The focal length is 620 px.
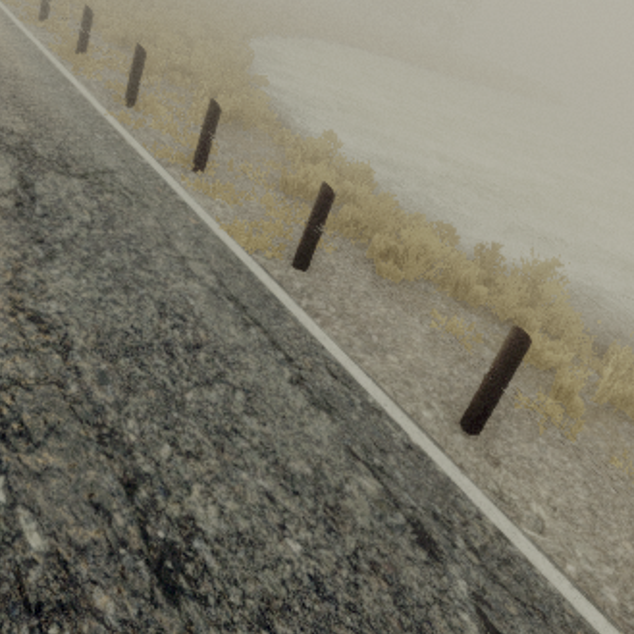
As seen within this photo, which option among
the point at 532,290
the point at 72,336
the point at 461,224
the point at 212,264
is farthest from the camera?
the point at 461,224

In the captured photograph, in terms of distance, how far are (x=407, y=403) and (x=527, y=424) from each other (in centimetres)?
126

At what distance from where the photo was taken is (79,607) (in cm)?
287

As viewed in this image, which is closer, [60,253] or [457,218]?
[60,253]

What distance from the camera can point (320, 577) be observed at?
3.51 meters

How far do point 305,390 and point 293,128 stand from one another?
966cm

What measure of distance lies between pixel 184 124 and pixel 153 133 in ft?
3.57

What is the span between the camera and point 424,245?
772 cm

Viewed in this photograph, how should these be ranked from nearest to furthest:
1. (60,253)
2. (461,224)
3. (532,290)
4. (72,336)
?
(72,336) → (60,253) → (532,290) → (461,224)

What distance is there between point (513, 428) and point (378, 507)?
86.3 inches

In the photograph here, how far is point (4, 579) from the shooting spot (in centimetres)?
284

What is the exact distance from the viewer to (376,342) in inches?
246

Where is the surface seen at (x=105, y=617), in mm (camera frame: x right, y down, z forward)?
(-936, 1285, 2883)

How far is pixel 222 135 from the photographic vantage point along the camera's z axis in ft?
33.7

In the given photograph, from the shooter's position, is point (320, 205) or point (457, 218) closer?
point (320, 205)

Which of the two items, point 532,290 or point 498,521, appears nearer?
point 498,521

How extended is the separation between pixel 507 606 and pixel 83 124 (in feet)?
23.8

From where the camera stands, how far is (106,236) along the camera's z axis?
5.64 metres

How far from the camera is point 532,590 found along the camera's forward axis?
408cm

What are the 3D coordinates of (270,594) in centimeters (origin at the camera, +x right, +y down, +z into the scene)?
(-24, 134, 330)

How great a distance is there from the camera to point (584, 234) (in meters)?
14.2

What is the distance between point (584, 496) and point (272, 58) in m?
19.1
